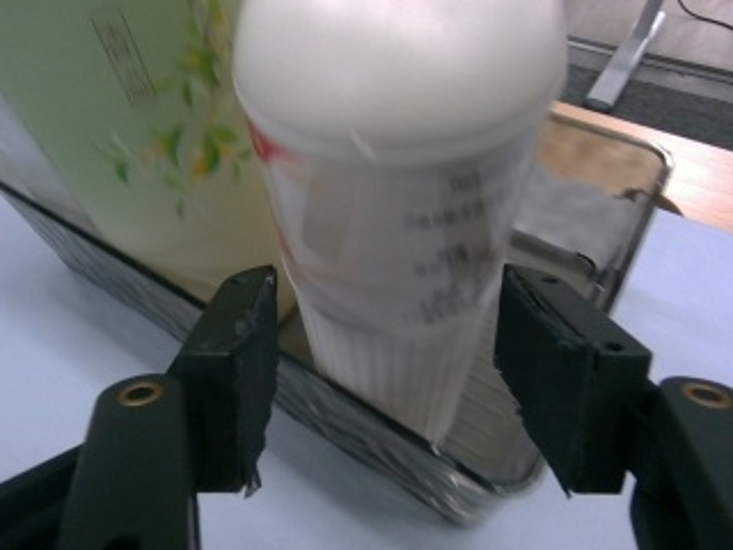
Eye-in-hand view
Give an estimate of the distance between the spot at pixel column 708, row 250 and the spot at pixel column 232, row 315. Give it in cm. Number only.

27.0

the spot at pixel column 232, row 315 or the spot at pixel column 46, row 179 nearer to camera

spot at pixel column 232, row 315

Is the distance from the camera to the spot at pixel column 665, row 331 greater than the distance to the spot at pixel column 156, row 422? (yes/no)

yes

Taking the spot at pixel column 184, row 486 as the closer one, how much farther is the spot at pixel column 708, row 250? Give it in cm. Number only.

21.1

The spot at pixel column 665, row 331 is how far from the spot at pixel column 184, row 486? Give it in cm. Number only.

24.6

